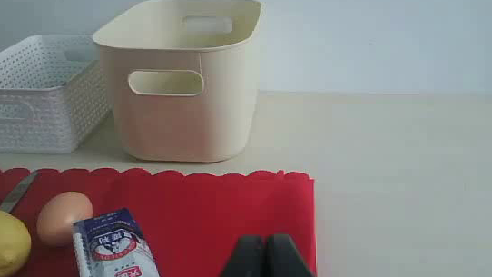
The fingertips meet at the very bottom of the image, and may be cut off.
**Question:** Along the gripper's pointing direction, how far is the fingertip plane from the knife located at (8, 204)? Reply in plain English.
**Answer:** I'd say 31.1 centimetres.

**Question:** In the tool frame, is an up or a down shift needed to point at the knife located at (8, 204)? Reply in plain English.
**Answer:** Move the gripper down.

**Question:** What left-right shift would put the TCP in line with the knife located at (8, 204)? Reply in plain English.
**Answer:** 25.2 centimetres to the left, roughly.

